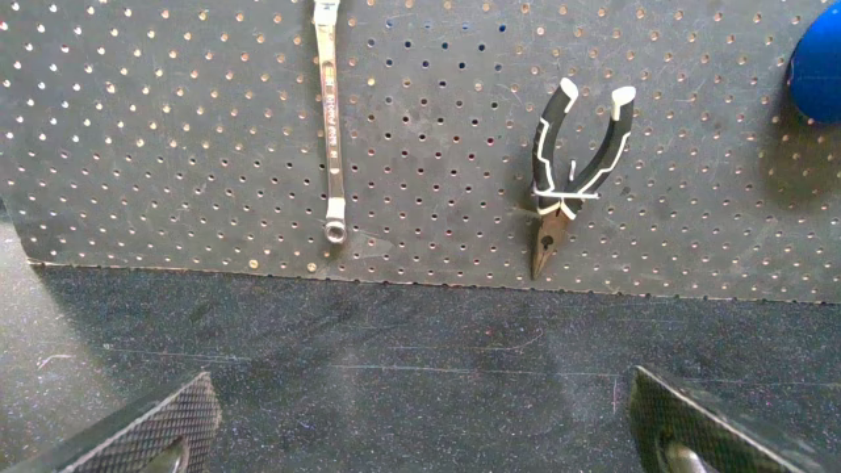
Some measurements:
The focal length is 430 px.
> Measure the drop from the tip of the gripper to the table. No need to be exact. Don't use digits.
one hundred fifty millimetres
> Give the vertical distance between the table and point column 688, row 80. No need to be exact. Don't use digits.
one hundred seventy-nine millimetres
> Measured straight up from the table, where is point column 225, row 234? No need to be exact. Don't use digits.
thirty-nine millimetres
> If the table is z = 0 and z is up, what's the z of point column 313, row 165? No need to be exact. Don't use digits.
one hundred four millimetres
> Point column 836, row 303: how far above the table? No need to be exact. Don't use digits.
zero millimetres
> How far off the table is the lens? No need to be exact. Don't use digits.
two hundred thirty millimetres
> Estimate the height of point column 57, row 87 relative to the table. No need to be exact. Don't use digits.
one hundred fifty-five millimetres
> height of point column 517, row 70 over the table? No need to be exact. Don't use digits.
one hundred eighty millimetres
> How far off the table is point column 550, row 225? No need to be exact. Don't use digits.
sixty-nine millimetres
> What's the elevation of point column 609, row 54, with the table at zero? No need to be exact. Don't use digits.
one hundred ninety-three millimetres
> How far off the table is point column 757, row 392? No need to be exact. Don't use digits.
zero millimetres
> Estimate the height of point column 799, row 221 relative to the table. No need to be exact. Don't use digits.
seventy-seven millimetres
